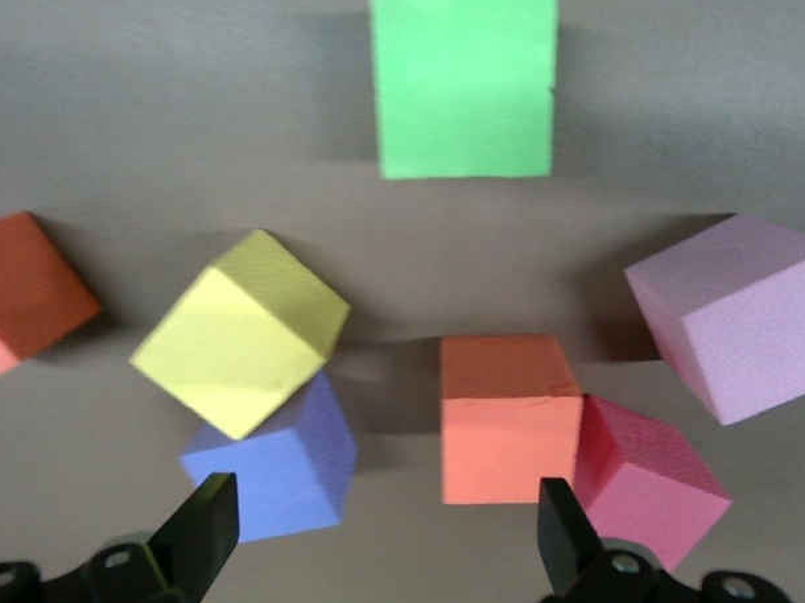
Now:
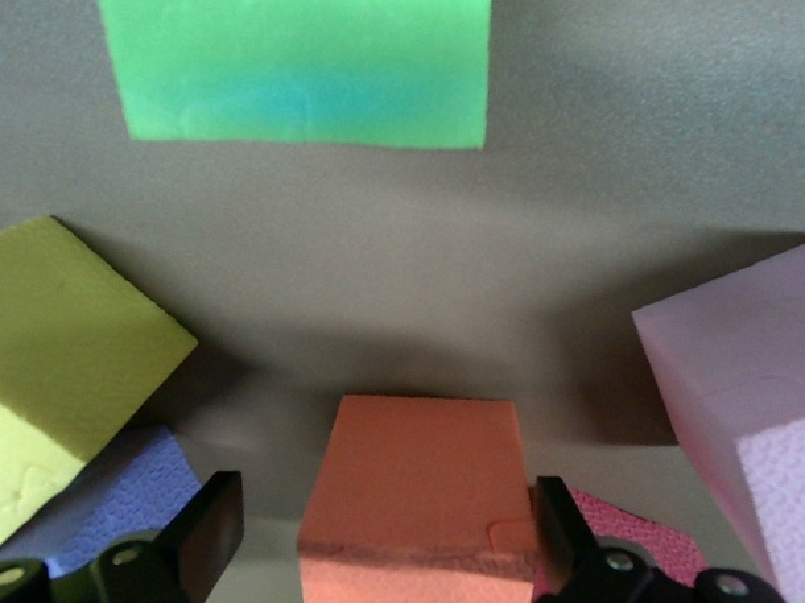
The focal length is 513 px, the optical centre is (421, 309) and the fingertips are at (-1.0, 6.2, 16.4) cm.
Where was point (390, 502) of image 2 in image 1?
[490, 382]
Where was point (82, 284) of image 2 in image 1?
[289, 268]
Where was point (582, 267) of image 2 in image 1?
[592, 242]
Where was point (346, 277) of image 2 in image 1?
[446, 258]
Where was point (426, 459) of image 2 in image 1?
[506, 362]
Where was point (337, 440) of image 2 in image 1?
[446, 357]
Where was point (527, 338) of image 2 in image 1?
[559, 291]
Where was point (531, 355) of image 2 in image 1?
[561, 302]
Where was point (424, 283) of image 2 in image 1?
[494, 258]
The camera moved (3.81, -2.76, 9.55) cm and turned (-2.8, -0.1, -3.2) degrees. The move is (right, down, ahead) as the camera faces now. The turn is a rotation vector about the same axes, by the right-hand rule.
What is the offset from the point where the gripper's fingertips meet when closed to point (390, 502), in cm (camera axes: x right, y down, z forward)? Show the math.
Same point in image 1: (490, 382)
Lens distortion: small
Without the rotation = (490, 382) rotated by (2.8, 0.1, 3.2) degrees = (487, 360)
Parallax in y = 360 - 502 = -142 px
Pixels from centre = 360 - 309 = 51 px
Depth = (focal length · move down - pixels from centre · move ahead) / parallax = (513 · (-2.76) - 51 · 9.55) / (-142) = (-1415.88 - 487.05) / (-142) = -1902.93 / (-142) = 13.4 cm
Right of the camera = (x - centre x) · depth / focal length = (390 - 421) · 13.4 / 513 = -0.8 cm
Down from the camera = (y - centre y) · depth / focal length = (502 - 309) · 13.4 / 513 = 5.0 cm
From the fingertips = (right, down, depth) - fingertips = (-0.8, 5.0, 13.4) - (-1.0, 6.2, 16.4) = (0.2, -1.2, -3.0) cm
Between the fingers? maybe
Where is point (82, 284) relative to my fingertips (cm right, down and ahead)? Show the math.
Same point in image 1: (289, 268)
Lens distortion: small
Without the rotation = (289, 268) rotated by (2.8, 0.1, 3.2) degrees = (292, 235)
Parallax in x = 292 - 82 = 210 px
Pixels from centre = 292 - 421 = -129 px
Depth = (focal length · move right - pixels from centre · move ahead) / parallax = (513 · 3.81 - (-129) · 9.55) / 210 = (1954.53 - (-1231.95)) / 210 = 3186.48 / 210 = 15.2 cm
Right of the camera = (x - centre x) · depth / focal length = (82 - 421) · 15.2 / 513 = -10.0 cm
Down from the camera = (y - centre y) · depth / focal length = (284 - 309) · 15.2 / 513 = -0.7 cm
From the fingertips = (right, down, depth) - fingertips = (-10.0, -0.7, 15.2) - (-1.0, 6.2, 16.4) = (-9.0, -6.9, -1.2) cm
Between the fingers? no
